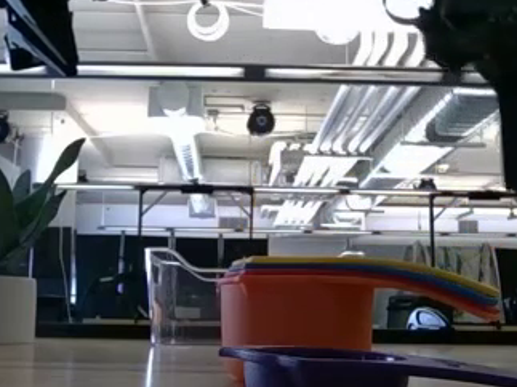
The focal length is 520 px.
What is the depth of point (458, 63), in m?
0.381
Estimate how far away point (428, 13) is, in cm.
33.5
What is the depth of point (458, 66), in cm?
38.4
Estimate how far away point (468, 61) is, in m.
0.379
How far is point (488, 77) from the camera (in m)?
0.316
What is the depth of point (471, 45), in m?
0.358
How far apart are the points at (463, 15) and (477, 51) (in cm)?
11.5
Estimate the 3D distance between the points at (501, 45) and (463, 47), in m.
0.027
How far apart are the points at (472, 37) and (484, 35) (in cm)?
0.7
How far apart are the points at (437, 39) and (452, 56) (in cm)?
2.9
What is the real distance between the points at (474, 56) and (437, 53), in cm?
3.0
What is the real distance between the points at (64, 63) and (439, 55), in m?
0.302
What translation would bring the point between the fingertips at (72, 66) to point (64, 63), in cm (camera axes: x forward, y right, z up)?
0.4, -0.8, 0.4
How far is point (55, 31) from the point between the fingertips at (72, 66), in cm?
2.9
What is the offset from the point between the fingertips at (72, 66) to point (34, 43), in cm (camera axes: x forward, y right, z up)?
0.7, -3.5, 2.2
